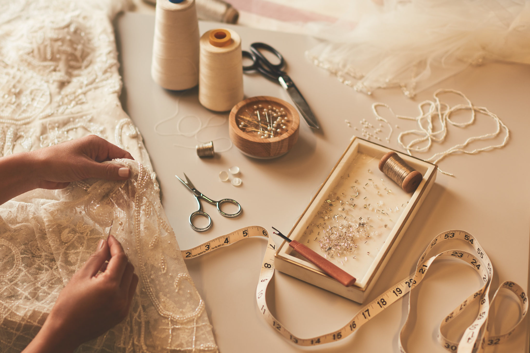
<question>How wide does the hand have to open to take the wooden pin bowl?</question>
<answer>about 3.8 inches</answer>
<question>How wide does the hand have to open to take the cream thread spool at column 220, row 70?</question>
<answer>about 2.5 inches</answer>
<question>How wide does the hand have to open to take the gold thread spool at column 400, row 171?</question>
<answer>about 1.1 inches</answer>
<question>How far off is the gold thread spool at column 400, row 171 from whoever took this picture?</question>
<answer>about 32.3 inches</answer>
<question>What's the physical length of the gold thread spool at column 400, row 171?</question>
<answer>about 2.4 inches</answer>
